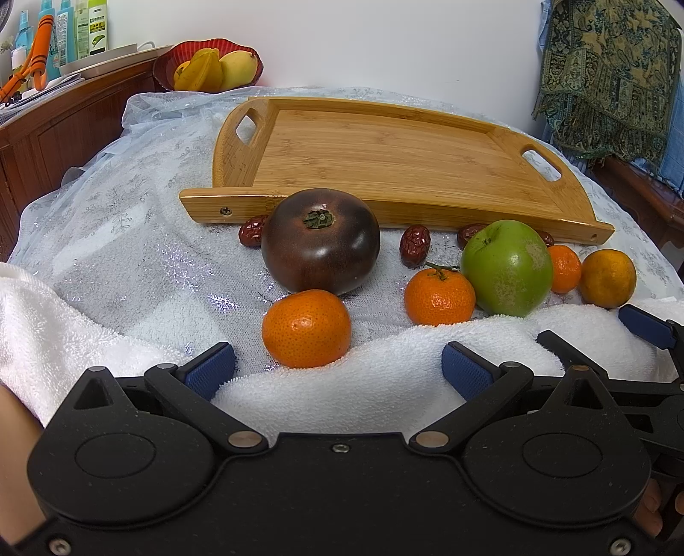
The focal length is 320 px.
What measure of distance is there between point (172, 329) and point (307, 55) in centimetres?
68.3

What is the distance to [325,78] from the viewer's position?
0.641 meters

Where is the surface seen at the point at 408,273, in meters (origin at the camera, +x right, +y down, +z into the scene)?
(0.042, 0.003, 0.195)

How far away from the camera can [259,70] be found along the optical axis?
1.637ft

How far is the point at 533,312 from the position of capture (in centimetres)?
16.9

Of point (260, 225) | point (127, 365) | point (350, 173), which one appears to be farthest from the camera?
point (350, 173)

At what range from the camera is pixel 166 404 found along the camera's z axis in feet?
0.237

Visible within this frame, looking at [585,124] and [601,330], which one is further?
[585,124]

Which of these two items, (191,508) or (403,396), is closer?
(191,508)

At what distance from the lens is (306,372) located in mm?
129

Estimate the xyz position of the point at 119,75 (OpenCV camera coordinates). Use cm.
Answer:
(-35.8, -31.5, 35.1)

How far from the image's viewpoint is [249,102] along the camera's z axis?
11.83 inches

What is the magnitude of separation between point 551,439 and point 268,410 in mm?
98

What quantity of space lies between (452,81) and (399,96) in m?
0.234

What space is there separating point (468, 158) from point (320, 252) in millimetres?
252

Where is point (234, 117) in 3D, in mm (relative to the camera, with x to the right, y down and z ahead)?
(-97, -140, 259)

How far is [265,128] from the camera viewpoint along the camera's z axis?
0.304 metres

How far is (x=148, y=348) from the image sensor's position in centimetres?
13.8

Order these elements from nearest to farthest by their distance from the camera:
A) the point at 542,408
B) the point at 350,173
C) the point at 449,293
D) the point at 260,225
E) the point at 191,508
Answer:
1. the point at 191,508
2. the point at 542,408
3. the point at 449,293
4. the point at 260,225
5. the point at 350,173

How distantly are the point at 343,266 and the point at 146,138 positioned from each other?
344mm

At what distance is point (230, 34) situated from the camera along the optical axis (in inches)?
21.43

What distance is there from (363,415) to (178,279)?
0.130 metres

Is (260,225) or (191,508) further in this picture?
(260,225)
